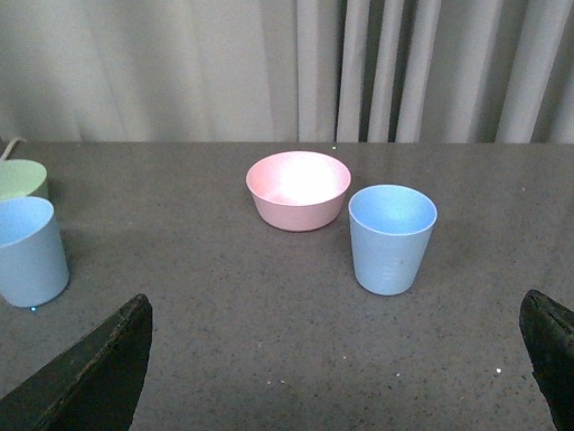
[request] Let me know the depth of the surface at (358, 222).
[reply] About 0.383 m from the camera.
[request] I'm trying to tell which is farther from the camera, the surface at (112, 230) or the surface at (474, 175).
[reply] The farther one is the surface at (474, 175).
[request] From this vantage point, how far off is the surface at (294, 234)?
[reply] 0.505 m or so.
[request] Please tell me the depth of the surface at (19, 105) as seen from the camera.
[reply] It's 0.723 m away.
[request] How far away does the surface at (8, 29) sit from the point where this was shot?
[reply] Roughly 0.647 m.
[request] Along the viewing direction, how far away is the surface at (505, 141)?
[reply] Roughly 0.685 m from the viewpoint.
